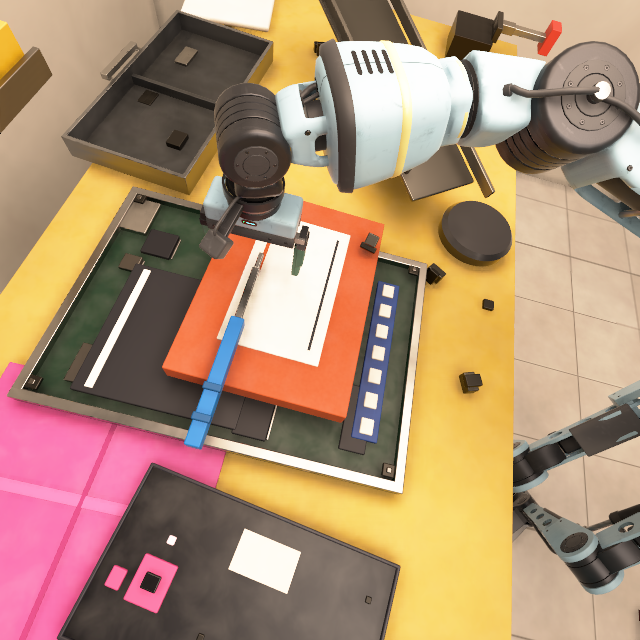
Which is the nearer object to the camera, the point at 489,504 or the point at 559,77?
the point at 559,77

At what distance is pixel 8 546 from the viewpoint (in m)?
0.468

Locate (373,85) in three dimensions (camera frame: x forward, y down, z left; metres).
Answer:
(0.317, -0.195, -0.044)

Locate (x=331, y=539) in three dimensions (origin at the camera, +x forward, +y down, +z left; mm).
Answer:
(504, 290, -15)

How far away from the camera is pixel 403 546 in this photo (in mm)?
530

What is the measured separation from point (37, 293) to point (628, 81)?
79.4 cm

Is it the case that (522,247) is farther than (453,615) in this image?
Yes

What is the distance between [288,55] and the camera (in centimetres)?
94.4

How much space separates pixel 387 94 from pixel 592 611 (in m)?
1.616

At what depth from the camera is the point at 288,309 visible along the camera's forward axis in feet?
1.901

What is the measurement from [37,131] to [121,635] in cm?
145.2

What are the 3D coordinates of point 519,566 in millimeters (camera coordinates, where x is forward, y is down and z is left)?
(1220, 788, -638)

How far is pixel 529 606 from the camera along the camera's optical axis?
117.7 cm

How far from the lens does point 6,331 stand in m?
0.580

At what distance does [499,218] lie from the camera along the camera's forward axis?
76.1 cm

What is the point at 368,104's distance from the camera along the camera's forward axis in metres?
0.316

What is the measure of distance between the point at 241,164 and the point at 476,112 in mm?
224

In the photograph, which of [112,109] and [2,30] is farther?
[112,109]

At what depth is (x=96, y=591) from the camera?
454mm

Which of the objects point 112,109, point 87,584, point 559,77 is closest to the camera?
point 559,77

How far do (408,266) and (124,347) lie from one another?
1.626 ft

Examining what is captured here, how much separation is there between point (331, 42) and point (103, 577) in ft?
2.067

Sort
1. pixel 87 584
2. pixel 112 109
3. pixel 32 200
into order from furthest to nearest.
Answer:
pixel 32 200 > pixel 112 109 > pixel 87 584
